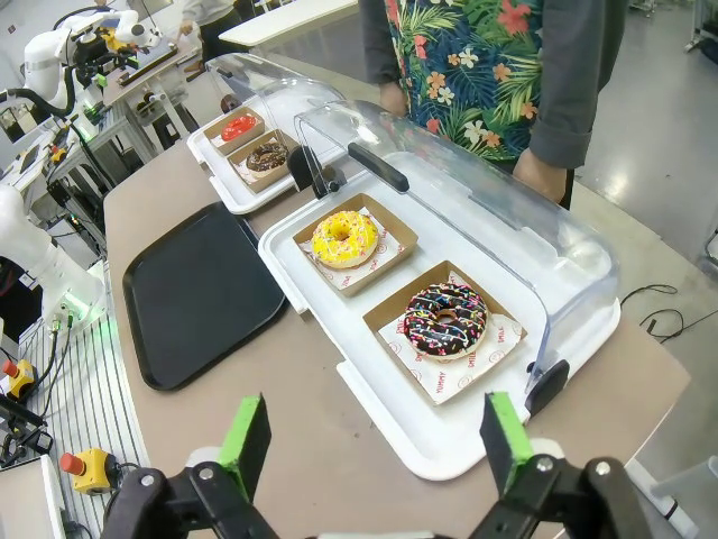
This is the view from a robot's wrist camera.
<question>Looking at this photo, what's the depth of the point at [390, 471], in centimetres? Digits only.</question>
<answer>38.5</answer>
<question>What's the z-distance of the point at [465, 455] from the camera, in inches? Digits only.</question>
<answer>13.9</answer>
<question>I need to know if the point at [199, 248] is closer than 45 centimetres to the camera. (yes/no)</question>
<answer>No</answer>
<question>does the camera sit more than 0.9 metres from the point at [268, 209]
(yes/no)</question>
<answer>No</answer>
